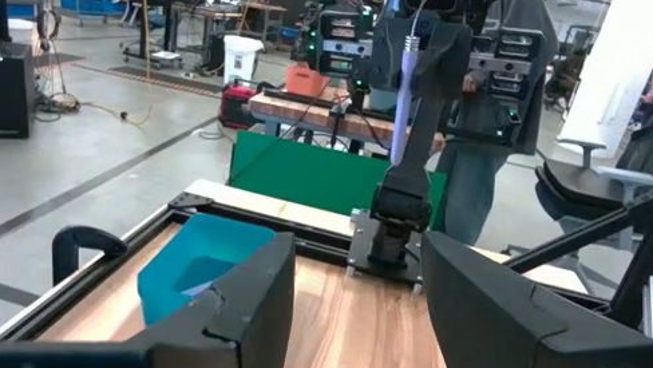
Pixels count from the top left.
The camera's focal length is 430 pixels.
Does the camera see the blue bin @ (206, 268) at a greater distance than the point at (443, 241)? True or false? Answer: true
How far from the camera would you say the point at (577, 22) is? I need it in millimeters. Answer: 4561 mm
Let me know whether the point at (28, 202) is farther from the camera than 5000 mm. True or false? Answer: false
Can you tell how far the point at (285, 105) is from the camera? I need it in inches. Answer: 69.0 in
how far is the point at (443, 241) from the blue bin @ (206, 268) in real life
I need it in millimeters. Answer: 576 mm
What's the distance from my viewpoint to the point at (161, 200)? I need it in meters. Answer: 2.666 m
